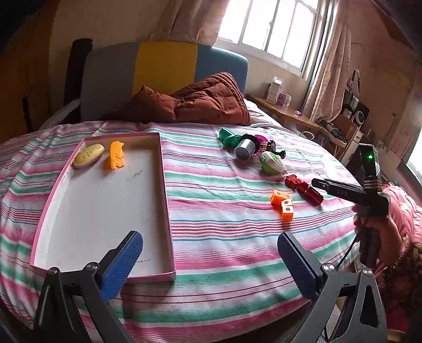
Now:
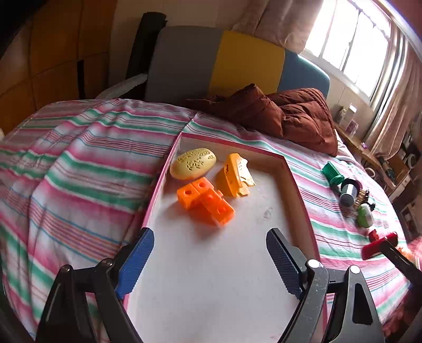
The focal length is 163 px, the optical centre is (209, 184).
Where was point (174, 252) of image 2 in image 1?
[71, 206]
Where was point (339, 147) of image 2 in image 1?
[255, 116]
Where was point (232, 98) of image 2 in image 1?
[128, 102]
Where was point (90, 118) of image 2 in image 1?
[34, 145]
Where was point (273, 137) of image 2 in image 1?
[168, 123]
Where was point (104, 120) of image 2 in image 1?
[43, 145]
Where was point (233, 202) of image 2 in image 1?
[111, 172]
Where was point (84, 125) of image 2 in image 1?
[30, 152]
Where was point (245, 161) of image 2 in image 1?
[122, 144]
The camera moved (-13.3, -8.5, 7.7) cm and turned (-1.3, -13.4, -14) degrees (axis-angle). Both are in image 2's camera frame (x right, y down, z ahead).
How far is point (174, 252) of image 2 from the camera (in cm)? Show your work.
Same point in image 1: (71, 206)
Lens distortion: too large to triangulate
Depth ≈ 15.1 cm
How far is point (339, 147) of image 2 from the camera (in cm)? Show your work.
Same point in image 1: (255, 116)
Lens distortion: too large to triangulate
Depth ≈ 52.3 cm
